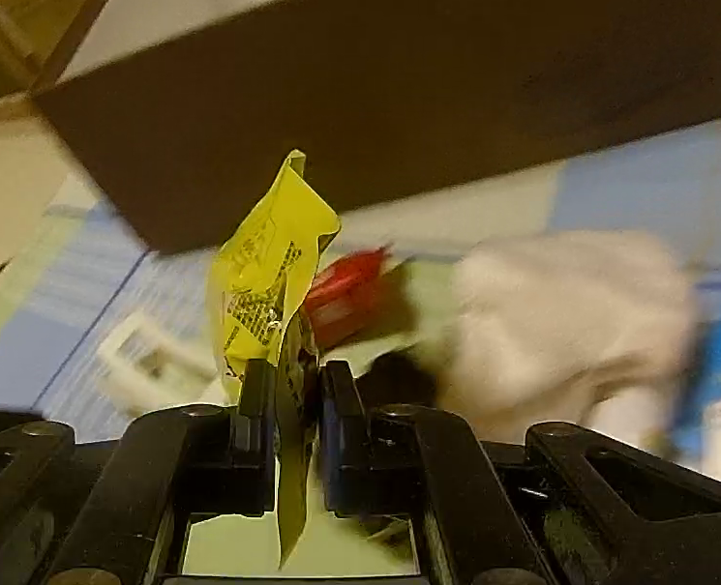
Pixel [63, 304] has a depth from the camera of 40.3 centimetres.
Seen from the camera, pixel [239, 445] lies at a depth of 9.4 centimetres.
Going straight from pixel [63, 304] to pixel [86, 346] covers 4.9 centimetres.
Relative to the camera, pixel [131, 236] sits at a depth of 38.0 centimetres.
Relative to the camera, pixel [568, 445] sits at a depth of 8.9 centimetres.
